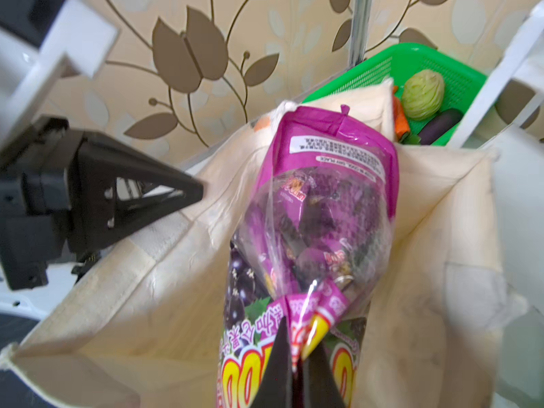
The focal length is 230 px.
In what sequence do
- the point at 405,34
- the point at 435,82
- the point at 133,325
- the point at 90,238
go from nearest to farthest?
1. the point at 90,238
2. the point at 133,325
3. the point at 435,82
4. the point at 405,34

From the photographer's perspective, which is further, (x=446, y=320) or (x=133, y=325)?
(x=133, y=325)

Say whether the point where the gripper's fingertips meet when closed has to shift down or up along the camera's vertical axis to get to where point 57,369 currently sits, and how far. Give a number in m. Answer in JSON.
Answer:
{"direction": "down", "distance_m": 0.040}

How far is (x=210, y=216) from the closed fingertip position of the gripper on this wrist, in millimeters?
154

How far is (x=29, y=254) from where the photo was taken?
0.135m

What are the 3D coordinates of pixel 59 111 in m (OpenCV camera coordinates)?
(-0.374, -0.156, 0.451)

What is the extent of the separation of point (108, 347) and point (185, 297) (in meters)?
0.060

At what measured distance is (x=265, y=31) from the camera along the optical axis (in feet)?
1.726

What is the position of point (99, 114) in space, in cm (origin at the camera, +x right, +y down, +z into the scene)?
(-33.1, -16.5, 48.4)

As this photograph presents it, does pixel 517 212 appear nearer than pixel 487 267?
No

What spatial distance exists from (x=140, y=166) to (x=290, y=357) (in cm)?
15.2

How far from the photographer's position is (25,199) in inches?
4.85

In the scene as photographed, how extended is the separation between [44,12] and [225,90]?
49.9 centimetres

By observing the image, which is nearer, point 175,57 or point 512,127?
point 512,127

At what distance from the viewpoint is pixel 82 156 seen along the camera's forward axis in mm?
145

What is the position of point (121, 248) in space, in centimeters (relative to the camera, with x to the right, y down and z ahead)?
(-11.1, 3.1, 18.6)

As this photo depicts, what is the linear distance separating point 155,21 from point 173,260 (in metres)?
0.428

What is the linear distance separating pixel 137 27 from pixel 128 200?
1.237 feet

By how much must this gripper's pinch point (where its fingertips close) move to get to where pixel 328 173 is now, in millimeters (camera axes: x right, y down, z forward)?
(20, -63, 21)

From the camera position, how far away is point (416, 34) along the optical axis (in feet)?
1.676

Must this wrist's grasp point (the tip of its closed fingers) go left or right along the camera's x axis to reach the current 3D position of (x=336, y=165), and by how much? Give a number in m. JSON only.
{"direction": "right", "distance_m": 0.025}

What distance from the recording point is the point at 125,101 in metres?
0.489

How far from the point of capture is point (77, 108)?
0.459 m

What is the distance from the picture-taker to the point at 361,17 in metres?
0.602

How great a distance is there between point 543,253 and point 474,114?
18.2cm

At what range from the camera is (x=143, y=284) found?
0.194 meters

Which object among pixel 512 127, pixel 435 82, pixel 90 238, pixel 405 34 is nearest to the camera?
pixel 90 238
